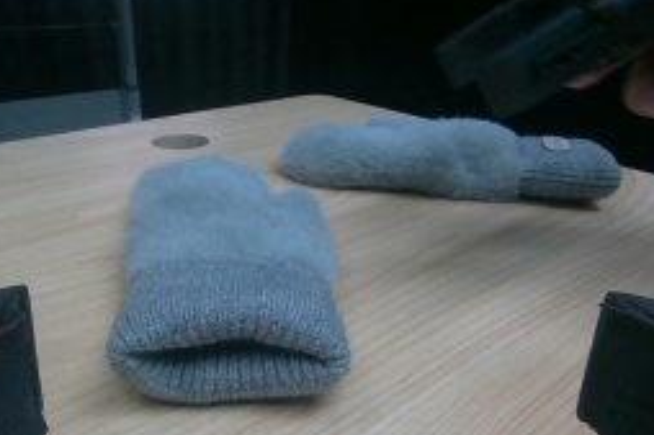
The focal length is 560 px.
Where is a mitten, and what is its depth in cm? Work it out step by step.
Pixel: (451, 158)
Opposite edges: (282, 153), (616, 164)
Size in pixels = sqrt((616 - 282)**2 + (164 - 153)**2) = 334 px
Physical size ~ 21.9 cm
Depth = focal length * physical size / size in pixels = 560 * 21.9 / 334 = 36.7 cm
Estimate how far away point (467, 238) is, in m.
0.323
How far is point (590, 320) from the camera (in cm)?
24.9
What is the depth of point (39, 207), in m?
0.354
